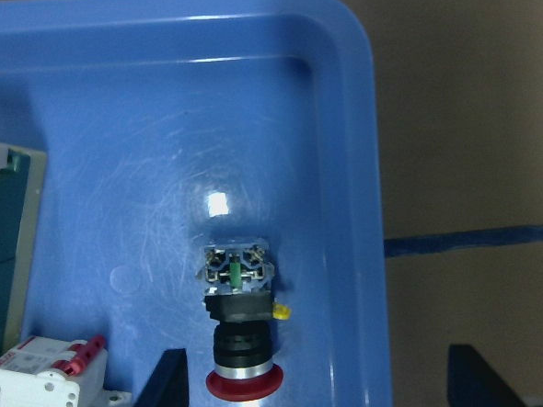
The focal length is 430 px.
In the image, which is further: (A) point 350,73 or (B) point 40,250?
(B) point 40,250

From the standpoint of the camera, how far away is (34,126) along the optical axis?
0.694 ft

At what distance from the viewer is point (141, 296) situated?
0.22 meters

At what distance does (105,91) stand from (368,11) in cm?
13.5

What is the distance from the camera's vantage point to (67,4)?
0.18 metres

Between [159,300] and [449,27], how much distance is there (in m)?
0.20

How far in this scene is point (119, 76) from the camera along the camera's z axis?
0.21m

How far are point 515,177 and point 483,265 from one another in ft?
0.16

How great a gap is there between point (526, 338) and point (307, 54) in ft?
0.63

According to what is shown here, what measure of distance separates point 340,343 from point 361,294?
0.04 metres

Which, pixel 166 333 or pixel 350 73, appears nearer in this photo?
pixel 350 73

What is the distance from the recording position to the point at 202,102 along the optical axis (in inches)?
8.32

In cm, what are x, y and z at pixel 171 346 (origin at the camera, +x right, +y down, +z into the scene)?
(-5.3, 7.6, 22.7)

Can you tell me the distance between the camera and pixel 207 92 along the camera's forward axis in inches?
8.29

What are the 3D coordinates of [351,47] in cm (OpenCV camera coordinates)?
(3.5, -6.8, 18.5)

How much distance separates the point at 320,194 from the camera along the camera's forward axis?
8.50 inches

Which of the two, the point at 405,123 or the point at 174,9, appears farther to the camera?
the point at 405,123

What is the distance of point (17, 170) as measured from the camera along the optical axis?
0.642ft

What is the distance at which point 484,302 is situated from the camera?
0.23 m

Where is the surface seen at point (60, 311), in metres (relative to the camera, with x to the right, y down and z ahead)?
(-0.109, 0.056, 0.223)

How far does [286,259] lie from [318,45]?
106 millimetres
